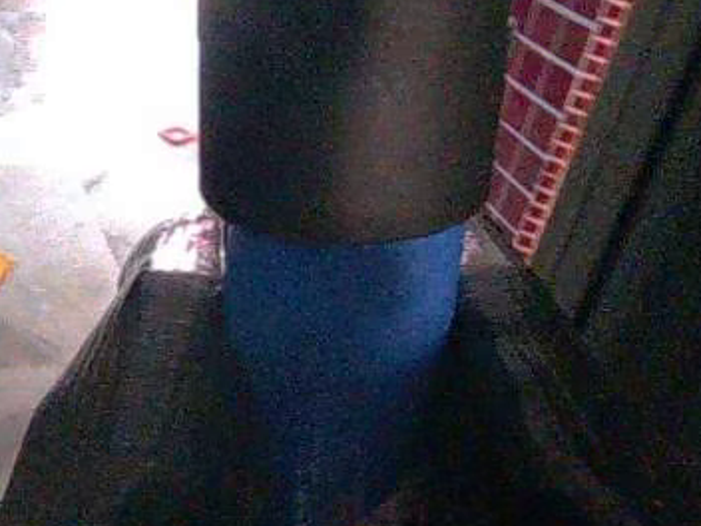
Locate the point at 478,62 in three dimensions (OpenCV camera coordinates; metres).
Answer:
(0.010, -0.015, 0.063)

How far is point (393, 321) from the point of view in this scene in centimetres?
6.7

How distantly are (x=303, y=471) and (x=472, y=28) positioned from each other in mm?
41

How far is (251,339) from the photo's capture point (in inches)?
2.73

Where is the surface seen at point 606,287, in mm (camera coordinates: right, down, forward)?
(296, 27, 1013)

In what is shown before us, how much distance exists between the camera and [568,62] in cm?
88.3

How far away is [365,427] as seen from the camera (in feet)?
0.239

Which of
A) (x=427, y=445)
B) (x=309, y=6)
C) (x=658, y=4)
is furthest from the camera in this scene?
(x=658, y=4)

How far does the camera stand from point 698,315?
3.243 ft

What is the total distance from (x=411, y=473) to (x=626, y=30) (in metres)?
0.816

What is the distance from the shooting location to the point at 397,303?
0.067 metres

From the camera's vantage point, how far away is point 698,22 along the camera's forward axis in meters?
0.826

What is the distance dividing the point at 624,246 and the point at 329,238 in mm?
971

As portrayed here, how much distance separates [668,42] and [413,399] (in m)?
0.845

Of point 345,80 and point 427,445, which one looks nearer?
point 345,80

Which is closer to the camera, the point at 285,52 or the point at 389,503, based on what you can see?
the point at 285,52

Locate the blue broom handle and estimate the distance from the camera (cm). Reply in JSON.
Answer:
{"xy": [335, 411], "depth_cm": 7.1}

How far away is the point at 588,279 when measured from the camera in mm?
1007
